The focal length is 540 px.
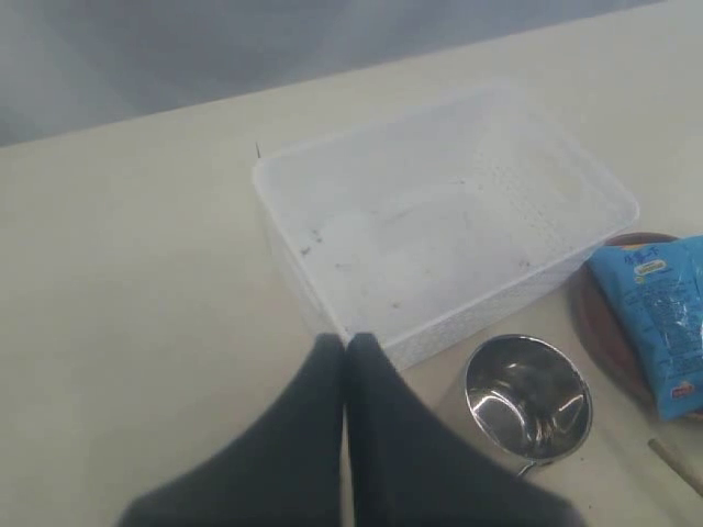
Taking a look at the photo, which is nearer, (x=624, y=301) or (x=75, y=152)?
(x=624, y=301)

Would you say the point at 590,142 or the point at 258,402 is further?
the point at 590,142

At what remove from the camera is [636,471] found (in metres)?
0.336

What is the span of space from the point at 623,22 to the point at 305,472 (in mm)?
737

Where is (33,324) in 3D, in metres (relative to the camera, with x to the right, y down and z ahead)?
(-0.220, 0.059, 0.380)

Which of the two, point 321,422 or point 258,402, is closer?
point 321,422

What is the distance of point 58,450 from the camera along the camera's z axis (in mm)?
331

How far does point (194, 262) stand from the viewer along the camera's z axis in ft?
1.376

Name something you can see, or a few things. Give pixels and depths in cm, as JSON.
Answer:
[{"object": "mug", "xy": [527, 393], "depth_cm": 32.9}]

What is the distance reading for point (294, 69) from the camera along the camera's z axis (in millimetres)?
550

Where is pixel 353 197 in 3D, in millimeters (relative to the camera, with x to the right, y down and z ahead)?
(3, -34, 430)

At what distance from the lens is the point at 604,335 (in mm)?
381

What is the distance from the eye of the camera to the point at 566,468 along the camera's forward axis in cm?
33.5

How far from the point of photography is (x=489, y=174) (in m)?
0.463

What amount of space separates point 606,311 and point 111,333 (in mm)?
350

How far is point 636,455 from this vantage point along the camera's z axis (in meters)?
0.342

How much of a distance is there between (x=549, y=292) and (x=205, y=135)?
0.331 meters

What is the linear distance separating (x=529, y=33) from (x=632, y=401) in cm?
43.5
